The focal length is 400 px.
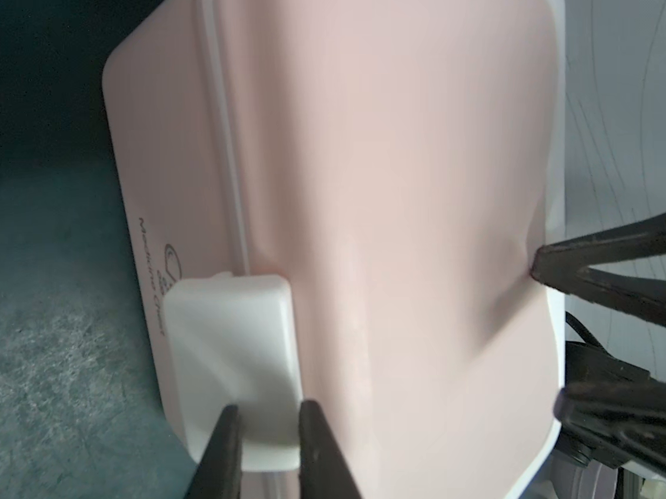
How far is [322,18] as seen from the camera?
0.084 metres

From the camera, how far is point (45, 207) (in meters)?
0.167

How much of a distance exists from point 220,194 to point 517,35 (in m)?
0.118

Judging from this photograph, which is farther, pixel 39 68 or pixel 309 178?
pixel 39 68

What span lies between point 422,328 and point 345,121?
6.4 centimetres

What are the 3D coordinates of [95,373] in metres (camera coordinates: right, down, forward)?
(-0.125, 0.061, 0.196)

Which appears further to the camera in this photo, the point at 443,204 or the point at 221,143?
the point at 443,204

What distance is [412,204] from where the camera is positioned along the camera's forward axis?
0.113 metres

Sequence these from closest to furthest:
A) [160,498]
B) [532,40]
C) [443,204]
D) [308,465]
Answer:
[308,465], [443,204], [532,40], [160,498]

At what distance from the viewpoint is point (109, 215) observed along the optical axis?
0.618 feet

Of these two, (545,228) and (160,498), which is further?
(160,498)

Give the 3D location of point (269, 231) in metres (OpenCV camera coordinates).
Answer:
(-0.016, -0.005, 0.098)

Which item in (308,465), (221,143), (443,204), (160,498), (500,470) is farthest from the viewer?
(160,498)

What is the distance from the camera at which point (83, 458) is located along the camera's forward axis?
198 mm

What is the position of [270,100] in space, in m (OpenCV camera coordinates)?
(-0.015, -0.032, 0.088)

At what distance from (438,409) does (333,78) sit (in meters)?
0.104

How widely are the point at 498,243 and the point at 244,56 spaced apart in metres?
0.111

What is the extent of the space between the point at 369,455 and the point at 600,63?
2.008ft

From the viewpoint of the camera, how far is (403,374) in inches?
4.81

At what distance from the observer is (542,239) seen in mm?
186

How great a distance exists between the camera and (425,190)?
117 millimetres

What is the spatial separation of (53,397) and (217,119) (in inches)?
6.72

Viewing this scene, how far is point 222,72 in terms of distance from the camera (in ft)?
0.299
